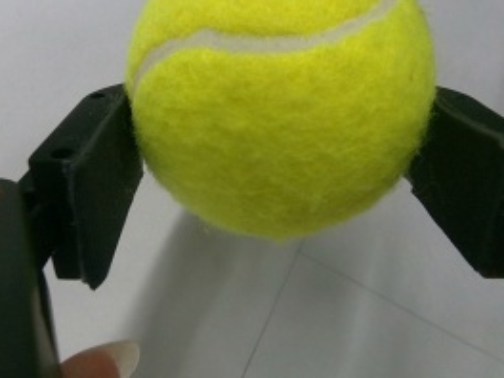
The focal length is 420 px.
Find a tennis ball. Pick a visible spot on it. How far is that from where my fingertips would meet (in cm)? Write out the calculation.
Where the fingertips would meet: at (264, 131), depth ≈ 10.8 cm
Tennis ball: at (281, 71), depth ≈ 5.9 cm
Ahead = object depth − fingertip depth = 5.9 − 10.8 = -4.9 cm
Right of the fingertips ≈ 0.0 cm
Down from the fingertips ≈ -0.6 cm
Straight-line distance = √(ahead² + right² + down²) = √((-4.9)² + 0.0² + (-0.6)²) = 4.9 cm
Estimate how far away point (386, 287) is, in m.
0.15
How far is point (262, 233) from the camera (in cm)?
7.8
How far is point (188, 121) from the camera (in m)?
0.06
